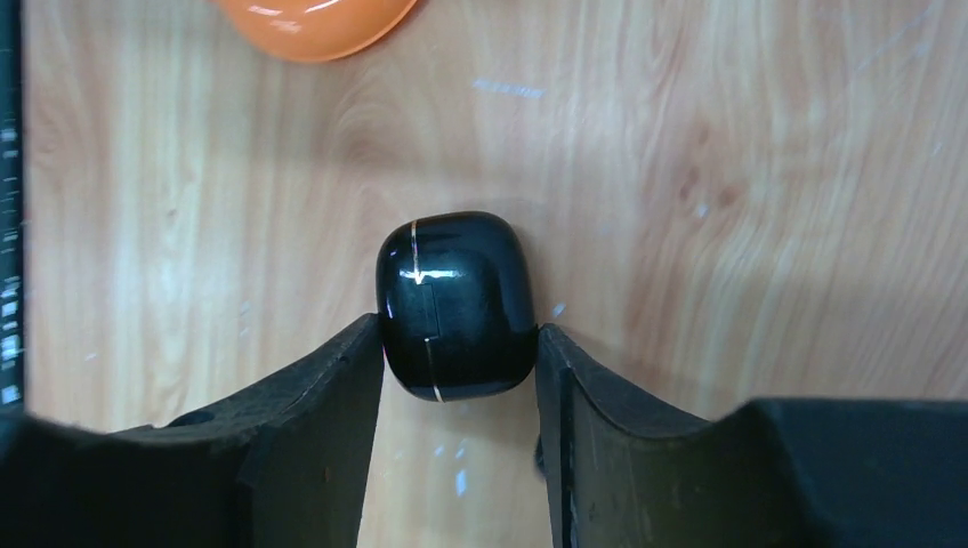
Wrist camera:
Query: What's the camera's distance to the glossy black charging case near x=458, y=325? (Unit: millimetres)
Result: 133 mm
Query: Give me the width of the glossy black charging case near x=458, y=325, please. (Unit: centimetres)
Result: 4.3 cm
